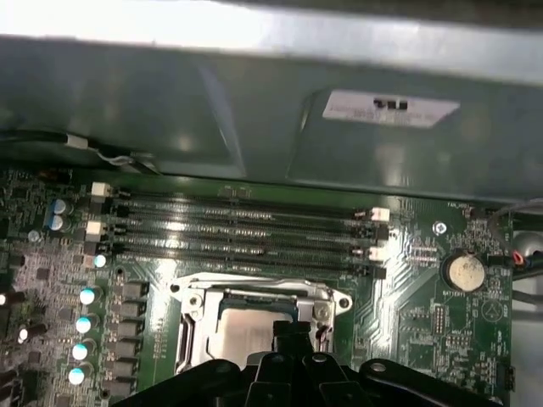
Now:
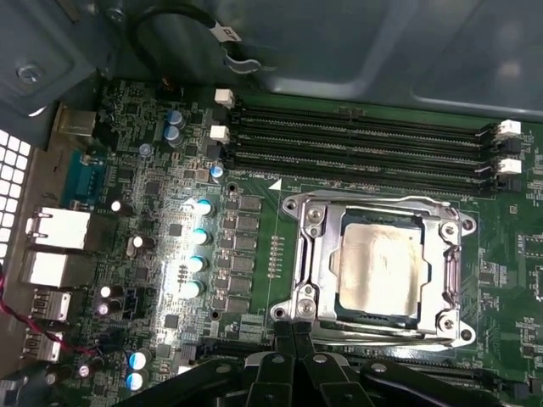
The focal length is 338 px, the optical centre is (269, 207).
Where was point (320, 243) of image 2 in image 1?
[199, 327]
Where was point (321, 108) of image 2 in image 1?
[206, 189]
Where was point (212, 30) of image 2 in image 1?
[67, 143]
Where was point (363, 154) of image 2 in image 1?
[245, 237]
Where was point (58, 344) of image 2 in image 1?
out of view
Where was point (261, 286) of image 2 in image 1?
[147, 366]
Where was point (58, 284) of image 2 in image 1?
out of view
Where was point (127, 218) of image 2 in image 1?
[20, 304]
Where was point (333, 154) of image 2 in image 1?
[215, 238]
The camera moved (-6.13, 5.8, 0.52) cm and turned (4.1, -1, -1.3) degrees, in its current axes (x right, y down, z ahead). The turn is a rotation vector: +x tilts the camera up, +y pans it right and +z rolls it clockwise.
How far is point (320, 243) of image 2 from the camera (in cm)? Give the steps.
Match in image 1: (199, 327)
Lens distortion: small
Corrected for the turn = (199, 327) rotated by (-4.1, 1, 1.3) degrees = (200, 353)
Disparity in x = 200 - 320 = -120 px
Pixels from centre = 200 - 269 = -69 px
Depth = (focal length · move right - pixels from centre · move ahead) / disparity = (338 · (-6.13) - (-69) · 0.52) / (-120) = (-2071.94 - (-35.88)) / (-120) = -2036.06 / (-120) = 17.0 cm
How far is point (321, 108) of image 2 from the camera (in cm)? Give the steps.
Match in image 1: (206, 189)
Lens distortion: small
Corrected for the turn = (206, 189) rotated by (-4.1, 1, 1.3) degrees = (212, 212)
Disparity in x = 212 - 321 = -109 px
Pixels from centre = 212 - 269 = -57 px
Depth = (focal length · move right - pixels from centre · move ahead) / disparity = (338 · (-6.13) - (-57) · 0.52) / (-109) = (-2071.94 - (-29.64)) / (-109) = -2042.3 / (-109) = 18.7 cm
